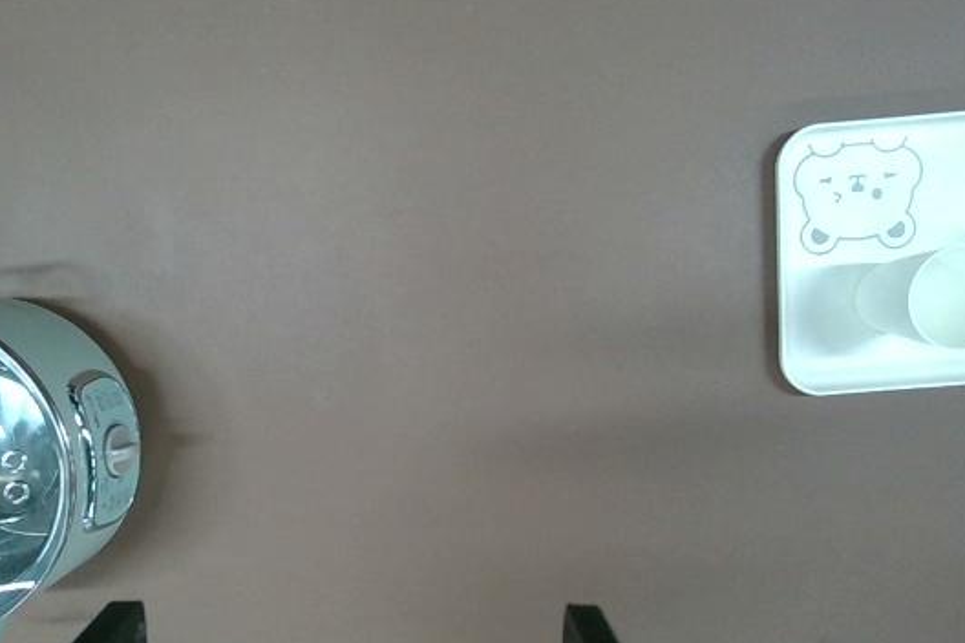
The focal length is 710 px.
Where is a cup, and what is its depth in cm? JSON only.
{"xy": [918, 298], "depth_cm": 53.2}
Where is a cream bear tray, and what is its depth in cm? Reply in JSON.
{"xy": [878, 194], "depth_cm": 57.8}
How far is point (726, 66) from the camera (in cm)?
57.4
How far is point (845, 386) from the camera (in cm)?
59.1
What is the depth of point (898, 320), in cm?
54.7
